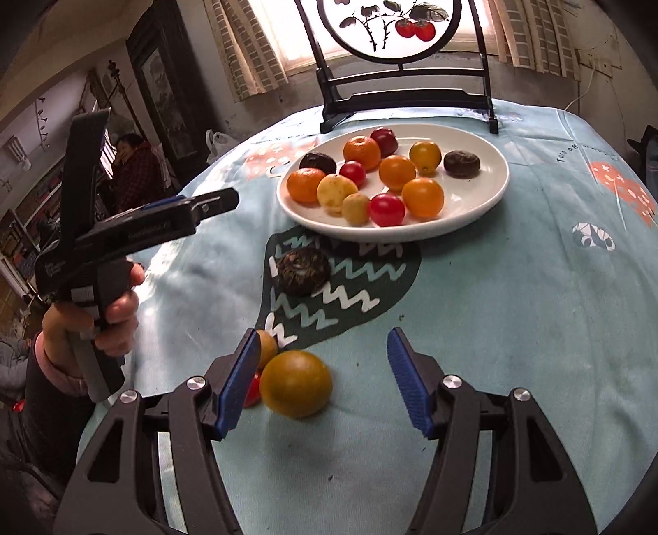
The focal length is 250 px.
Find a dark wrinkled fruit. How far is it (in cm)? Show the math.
Position in the image: (303, 270)
Edges: (278, 278), (329, 265)
Size in the image = sqrt((329 - 278)**2 + (278 - 265)**2) = 53 px
True size ~ 4.1 cm
Distance from the camera = focal length * true size / size in the image = 250 * 4.1 / 53 = 19.3 cm
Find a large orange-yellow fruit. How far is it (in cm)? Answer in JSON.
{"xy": [295, 383], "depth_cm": 11.9}
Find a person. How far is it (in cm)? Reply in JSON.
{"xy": [136, 165], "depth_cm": 136.5}
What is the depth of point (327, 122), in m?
0.476
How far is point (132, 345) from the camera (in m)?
0.156
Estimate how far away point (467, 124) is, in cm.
35.7
